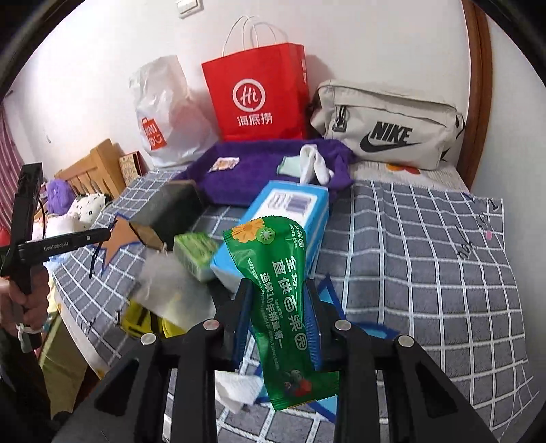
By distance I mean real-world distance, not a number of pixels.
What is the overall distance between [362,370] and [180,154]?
1.981 ft

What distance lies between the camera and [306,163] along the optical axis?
0.369 meters

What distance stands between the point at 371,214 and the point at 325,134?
26.8 cm

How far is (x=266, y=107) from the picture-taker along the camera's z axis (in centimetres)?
42.6

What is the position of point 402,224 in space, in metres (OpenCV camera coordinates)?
(0.190, -0.011, 0.281)

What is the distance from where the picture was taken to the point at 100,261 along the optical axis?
0.318m

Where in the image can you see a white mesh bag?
(167, 286)

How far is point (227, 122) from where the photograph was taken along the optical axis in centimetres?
48.7

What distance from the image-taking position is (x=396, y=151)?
377mm

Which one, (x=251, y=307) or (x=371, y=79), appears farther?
(x=371, y=79)

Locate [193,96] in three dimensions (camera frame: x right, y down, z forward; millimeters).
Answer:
(-273, -438, 538)

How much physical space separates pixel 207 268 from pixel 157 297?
0.070m

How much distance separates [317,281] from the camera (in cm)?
23.9

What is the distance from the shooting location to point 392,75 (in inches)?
14.40

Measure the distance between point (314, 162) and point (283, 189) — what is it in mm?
116

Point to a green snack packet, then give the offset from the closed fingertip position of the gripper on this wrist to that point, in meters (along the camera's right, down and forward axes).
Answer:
(285,300), offset (0.003, 0.000, -0.020)

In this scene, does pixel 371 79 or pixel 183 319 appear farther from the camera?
pixel 371 79

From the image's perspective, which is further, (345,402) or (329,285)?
(329,285)

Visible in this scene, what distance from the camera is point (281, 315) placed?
105mm
